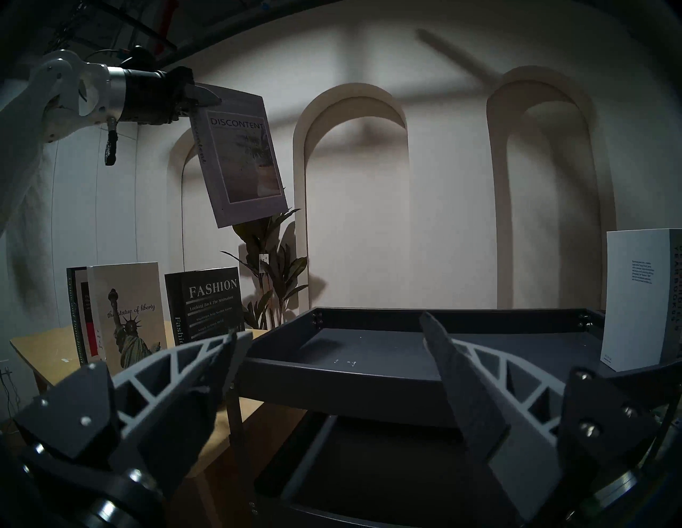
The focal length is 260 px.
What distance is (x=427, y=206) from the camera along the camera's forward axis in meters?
1.571

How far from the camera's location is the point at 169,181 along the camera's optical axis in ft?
7.204

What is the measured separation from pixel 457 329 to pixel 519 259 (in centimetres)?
137.4

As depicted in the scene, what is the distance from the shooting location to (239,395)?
35.5 centimetres

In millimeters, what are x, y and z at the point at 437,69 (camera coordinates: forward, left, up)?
(1500, -649, 1267)

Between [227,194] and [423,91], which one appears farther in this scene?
[423,91]

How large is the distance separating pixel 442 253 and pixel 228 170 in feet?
4.622

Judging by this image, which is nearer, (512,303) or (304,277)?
(512,303)

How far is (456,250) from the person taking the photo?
153.4 cm

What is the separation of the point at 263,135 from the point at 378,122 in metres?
1.596

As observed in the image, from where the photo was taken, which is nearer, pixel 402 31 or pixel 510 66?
pixel 510 66

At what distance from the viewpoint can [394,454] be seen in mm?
488

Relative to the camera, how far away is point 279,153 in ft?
6.029

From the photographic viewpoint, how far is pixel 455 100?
1484mm

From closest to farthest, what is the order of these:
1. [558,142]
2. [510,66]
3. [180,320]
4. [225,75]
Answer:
[180,320], [510,66], [558,142], [225,75]

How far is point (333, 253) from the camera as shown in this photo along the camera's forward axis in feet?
6.441

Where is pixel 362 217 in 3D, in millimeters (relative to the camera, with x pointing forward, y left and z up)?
(1882, -180, 345)

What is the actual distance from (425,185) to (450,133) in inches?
13.97

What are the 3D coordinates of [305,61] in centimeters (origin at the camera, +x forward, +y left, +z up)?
(174.9, 23.8, 151.4)

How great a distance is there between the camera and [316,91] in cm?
173.7

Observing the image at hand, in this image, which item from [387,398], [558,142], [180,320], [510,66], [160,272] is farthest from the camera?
[160,272]

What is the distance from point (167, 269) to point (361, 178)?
1.860 metres

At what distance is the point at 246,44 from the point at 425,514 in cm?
287.5
